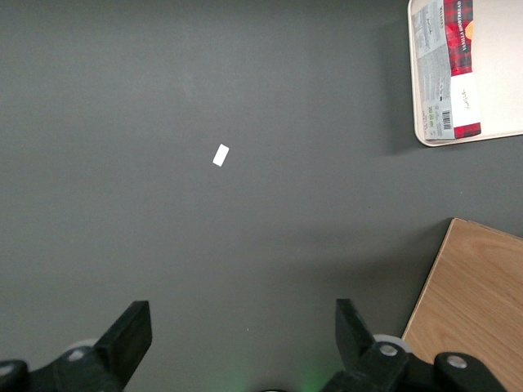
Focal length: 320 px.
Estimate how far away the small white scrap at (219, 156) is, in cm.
59.4
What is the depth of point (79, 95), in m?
0.56
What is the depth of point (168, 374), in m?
0.67
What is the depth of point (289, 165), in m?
0.58
